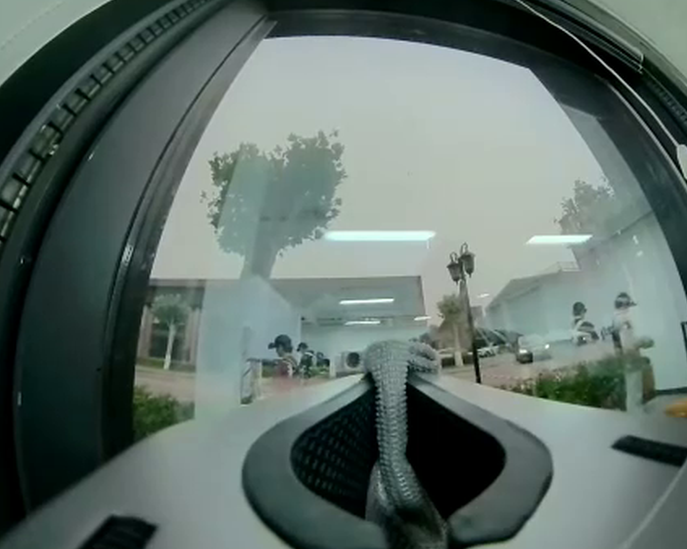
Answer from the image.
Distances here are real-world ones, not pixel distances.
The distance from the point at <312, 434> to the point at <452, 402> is two inches.
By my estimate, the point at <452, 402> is three inches from the camera.
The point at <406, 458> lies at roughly three inches from the camera.
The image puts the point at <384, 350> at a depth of four inches.
